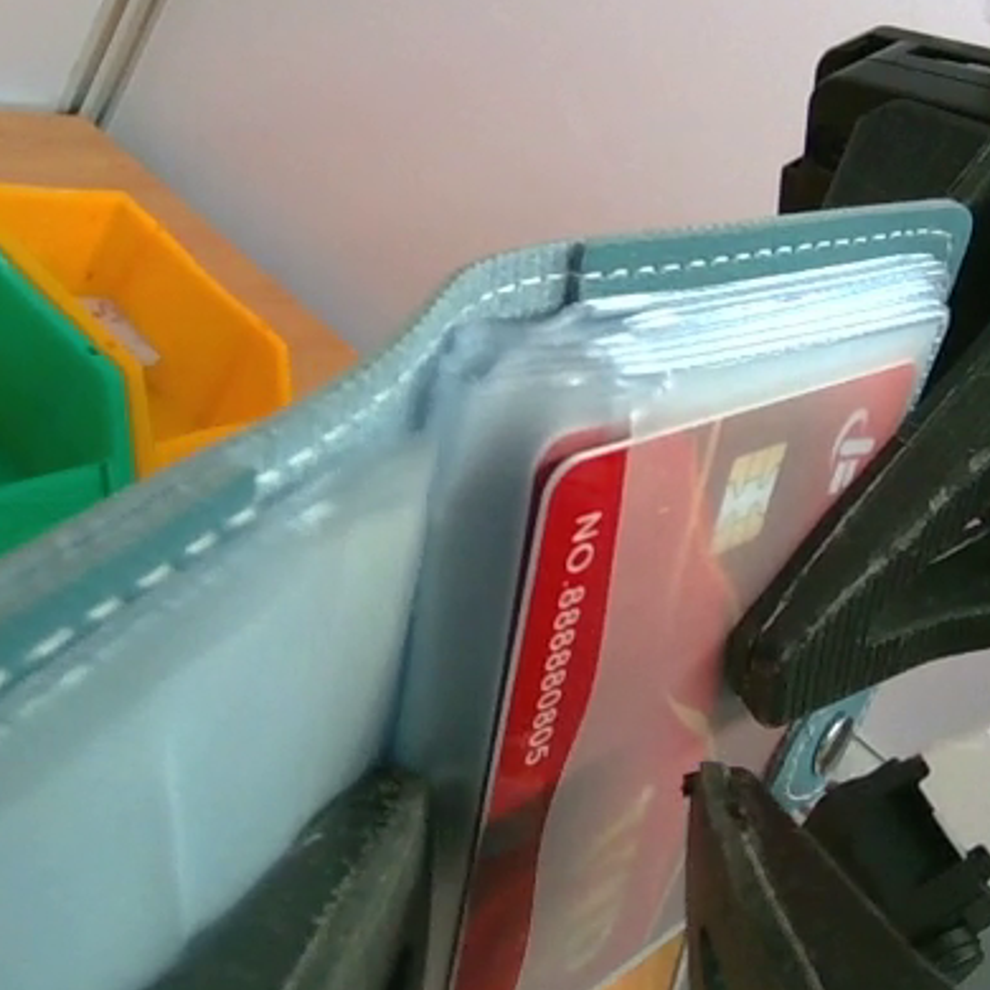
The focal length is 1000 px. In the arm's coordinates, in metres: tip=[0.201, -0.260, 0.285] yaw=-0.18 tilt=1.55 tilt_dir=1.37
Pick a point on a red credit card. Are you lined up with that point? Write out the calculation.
Red credit card: pixel (638, 630)
Where the gripper would land if lowered vertically: (559, 821)
Gap right in the picture ≈ -0.005 m, after correcting for the viewing angle (in raw pixels, the point is right of the landing spot)
Gap up in the picture ≈ 0.004 m
Picture right, in the arm's axes = (cos(yaw), sin(yaw)) = (cos(-0.18), sin(-0.18)) = (0.984, -0.179)
Picture up, in the arm's axes = (-sin(yaw), cos(yaw)) = (0.179, 0.984)
Move = gap right · picture right + gap up · picture up = -0.005 · (0.984, -0.179) + 0.004 · (0.179, 0.984) = (-0.004, 0.005) m
Goal = tip + move = (0.201, -0.260) + (-0.004, 0.005) = (0.197, -0.255) m
Length of the move = √((-0.004)² + 0.005²) = 0.006 m
Lined up (within 0.02 m)? 0.006 < 0.02, so yes
